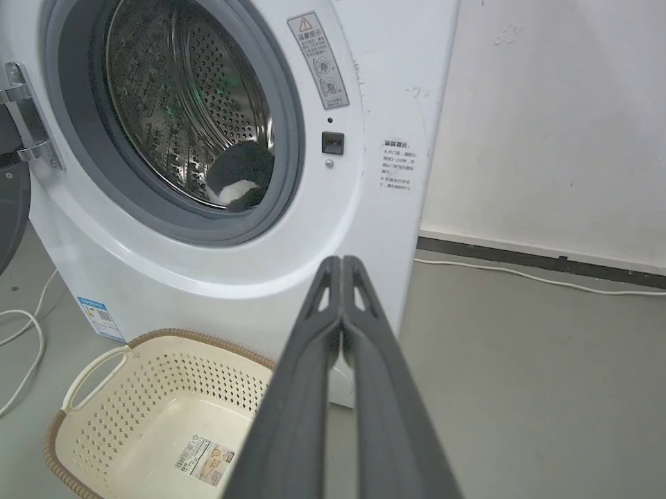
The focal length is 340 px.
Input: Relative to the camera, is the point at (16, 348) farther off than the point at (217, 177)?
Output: yes
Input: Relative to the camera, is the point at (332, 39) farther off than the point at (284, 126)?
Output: no
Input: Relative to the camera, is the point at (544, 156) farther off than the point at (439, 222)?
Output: no
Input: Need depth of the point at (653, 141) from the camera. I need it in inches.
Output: around 26.7 in
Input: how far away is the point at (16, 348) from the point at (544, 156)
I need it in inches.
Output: around 48.7 in
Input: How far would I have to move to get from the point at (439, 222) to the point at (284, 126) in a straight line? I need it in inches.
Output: around 26.7 in
